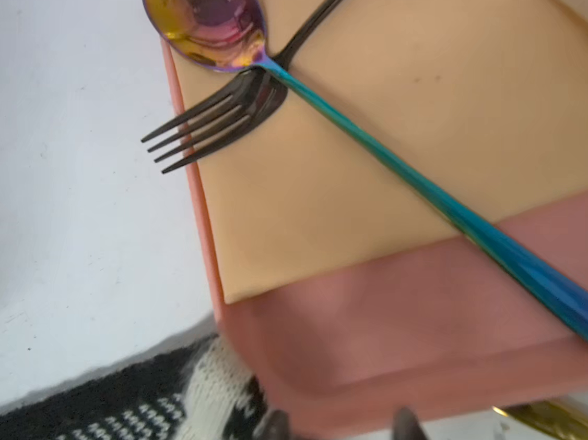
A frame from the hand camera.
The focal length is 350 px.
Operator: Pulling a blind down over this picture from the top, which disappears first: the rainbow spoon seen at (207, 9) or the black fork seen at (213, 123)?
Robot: the rainbow spoon
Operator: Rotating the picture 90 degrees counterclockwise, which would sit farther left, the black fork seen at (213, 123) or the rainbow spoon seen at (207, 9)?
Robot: the rainbow spoon
